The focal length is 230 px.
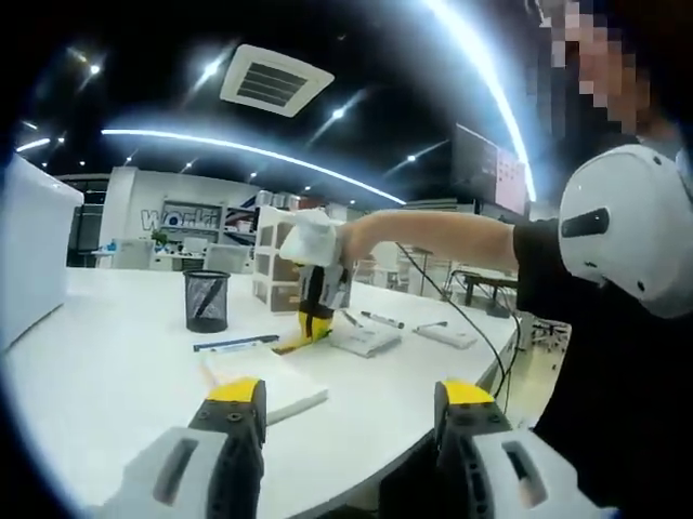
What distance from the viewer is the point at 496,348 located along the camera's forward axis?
390 millimetres

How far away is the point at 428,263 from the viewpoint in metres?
5.329

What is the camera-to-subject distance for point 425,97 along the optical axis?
6.354ft

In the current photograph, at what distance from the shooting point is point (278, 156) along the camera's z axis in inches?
137.31

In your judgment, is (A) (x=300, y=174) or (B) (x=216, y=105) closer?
(B) (x=216, y=105)

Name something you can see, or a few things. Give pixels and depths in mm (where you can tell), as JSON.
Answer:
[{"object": "pen cup", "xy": [207, 300], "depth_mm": 316}, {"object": "notepad", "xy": [286, 389], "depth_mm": 194}, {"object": "blue pen", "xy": [231, 343]}]

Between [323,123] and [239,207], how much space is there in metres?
3.057

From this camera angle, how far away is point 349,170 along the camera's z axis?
428.1 cm

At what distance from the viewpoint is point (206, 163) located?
12.291ft

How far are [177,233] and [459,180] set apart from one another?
528.9cm

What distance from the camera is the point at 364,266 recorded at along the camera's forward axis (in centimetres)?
437.9

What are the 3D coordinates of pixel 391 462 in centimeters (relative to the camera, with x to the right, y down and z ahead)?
(3.1, 14.2, 12.8)

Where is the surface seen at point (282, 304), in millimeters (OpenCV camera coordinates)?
(-154, 66, 494)

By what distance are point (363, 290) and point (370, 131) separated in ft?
9.261

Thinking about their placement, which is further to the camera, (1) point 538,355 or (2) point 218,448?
(1) point 538,355

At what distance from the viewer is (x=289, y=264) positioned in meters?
0.495

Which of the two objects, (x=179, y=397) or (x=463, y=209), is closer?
(x=179, y=397)

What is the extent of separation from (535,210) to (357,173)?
385.2cm
